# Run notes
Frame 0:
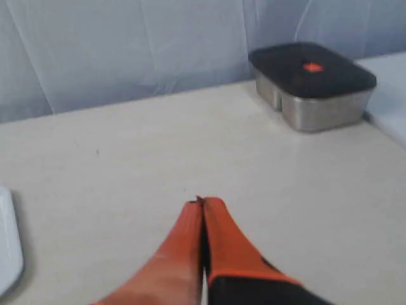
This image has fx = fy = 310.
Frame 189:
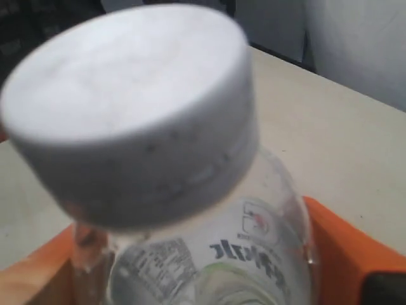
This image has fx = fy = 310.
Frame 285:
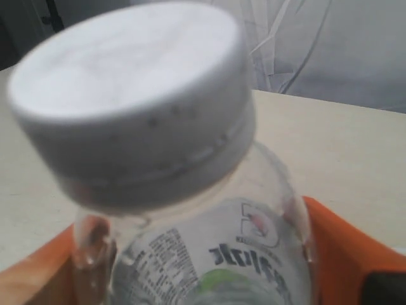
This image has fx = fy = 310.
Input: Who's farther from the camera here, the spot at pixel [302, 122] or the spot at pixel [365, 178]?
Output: The spot at pixel [302, 122]
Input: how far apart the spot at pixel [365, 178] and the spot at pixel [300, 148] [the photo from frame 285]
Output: About 8.4 centimetres
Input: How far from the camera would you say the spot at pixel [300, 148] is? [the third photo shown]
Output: About 40.8 centimetres
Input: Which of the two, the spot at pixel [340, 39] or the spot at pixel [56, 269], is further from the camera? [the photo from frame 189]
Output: The spot at pixel [340, 39]
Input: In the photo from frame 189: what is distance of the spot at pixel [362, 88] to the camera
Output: About 64.8 centimetres
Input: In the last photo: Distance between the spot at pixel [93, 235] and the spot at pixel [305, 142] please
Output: About 36.2 centimetres
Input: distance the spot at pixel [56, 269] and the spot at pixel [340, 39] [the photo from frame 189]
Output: About 68.9 centimetres
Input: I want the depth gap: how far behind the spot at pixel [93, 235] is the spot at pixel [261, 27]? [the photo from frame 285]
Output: About 41.0 centimetres
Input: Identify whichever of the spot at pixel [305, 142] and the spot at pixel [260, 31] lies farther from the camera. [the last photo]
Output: The spot at pixel [260, 31]
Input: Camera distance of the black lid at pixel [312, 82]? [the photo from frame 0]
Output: About 52.3 centimetres
